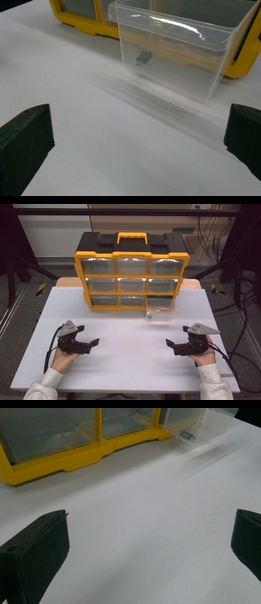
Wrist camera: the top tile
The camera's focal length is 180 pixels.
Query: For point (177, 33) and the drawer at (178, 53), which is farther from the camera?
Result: The drawer at (178, 53).
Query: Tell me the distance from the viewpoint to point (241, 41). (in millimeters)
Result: Point (241, 41) sits about 202 millimeters away.
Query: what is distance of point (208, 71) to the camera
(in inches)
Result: Depth: 7 inches.
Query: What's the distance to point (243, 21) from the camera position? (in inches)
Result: It's roughly 5 inches from the lens.
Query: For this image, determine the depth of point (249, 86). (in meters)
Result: The depth is 0.23 meters.
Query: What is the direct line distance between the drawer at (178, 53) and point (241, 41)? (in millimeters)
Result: I get 84 millimeters.
